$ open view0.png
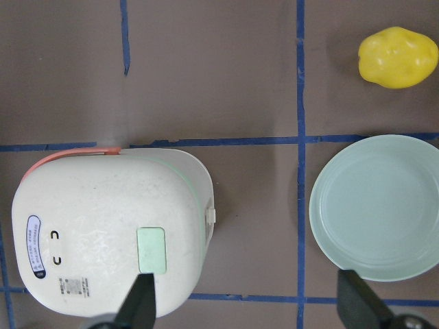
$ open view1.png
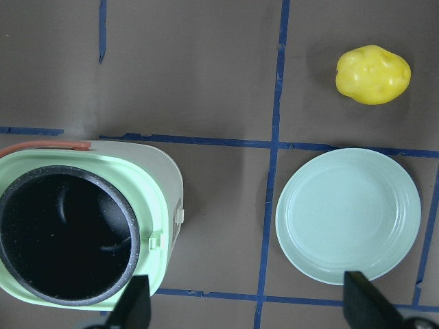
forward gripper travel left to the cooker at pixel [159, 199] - 14.0 cm
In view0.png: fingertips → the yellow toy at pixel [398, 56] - 34.1 cm
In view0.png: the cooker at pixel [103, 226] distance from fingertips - 18.0 cm
